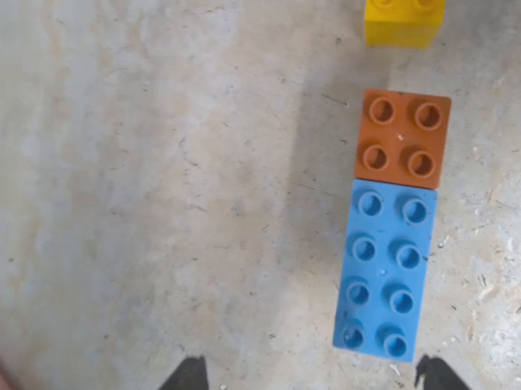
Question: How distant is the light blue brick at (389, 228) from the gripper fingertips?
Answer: around 5.5 cm

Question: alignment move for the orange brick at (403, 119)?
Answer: 3.7 cm right; 4.6 cm up

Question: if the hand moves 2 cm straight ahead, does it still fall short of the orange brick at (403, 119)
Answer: yes

